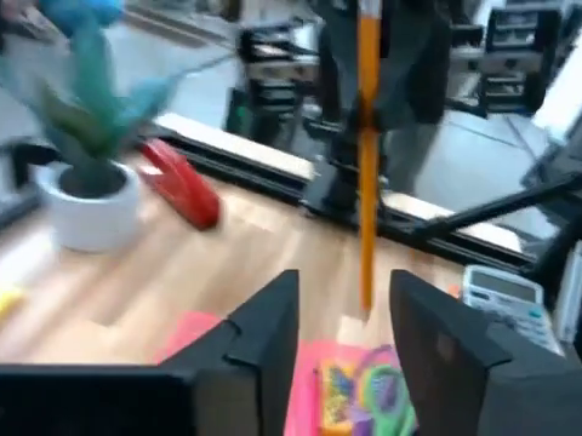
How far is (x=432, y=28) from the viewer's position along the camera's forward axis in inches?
8.32

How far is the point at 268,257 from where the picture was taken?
0.554 meters

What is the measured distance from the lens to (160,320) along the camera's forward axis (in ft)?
1.410

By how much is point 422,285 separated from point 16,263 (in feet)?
1.609

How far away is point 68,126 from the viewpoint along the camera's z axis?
0.400 metres

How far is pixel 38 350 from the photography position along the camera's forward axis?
37.3cm

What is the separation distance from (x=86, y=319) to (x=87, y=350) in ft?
0.127

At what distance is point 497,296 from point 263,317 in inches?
22.40

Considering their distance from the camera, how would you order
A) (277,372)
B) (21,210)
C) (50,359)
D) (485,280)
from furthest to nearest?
1. (485,280)
2. (21,210)
3. (50,359)
4. (277,372)

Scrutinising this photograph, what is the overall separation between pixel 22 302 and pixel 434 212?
0.662 metres

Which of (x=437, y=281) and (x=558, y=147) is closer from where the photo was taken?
(x=437, y=281)

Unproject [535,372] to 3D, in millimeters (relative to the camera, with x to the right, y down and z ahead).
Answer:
(36, 22, 54)

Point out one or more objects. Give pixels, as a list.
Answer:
- pencil [367, 182]

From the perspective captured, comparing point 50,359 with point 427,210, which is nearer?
point 50,359

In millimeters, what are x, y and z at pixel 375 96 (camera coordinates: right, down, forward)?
(50, -72, 231)

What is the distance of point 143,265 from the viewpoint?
1.606 feet

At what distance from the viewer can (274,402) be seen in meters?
0.073

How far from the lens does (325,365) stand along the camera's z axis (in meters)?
0.426
